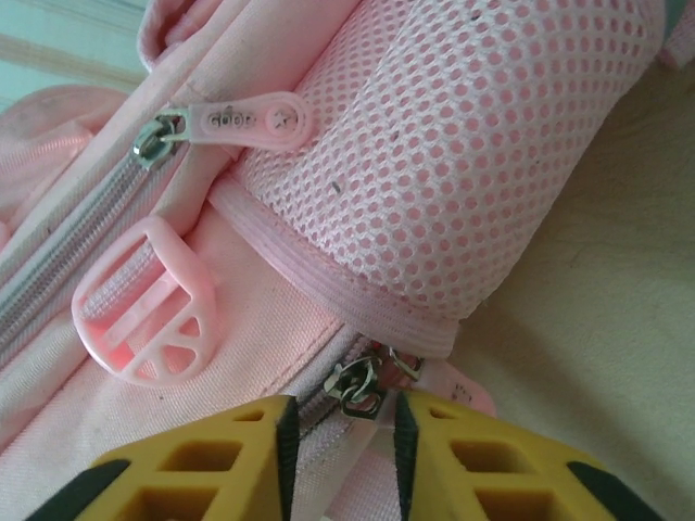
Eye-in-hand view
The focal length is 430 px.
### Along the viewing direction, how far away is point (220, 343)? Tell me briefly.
Estimated at 11.1cm.

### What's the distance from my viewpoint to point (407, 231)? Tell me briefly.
Roughly 8.9cm.

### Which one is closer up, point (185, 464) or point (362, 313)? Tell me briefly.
Point (185, 464) is nearer the lens.

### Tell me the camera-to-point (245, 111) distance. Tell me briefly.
10.2cm or so.

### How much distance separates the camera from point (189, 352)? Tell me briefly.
That's 11.0cm.

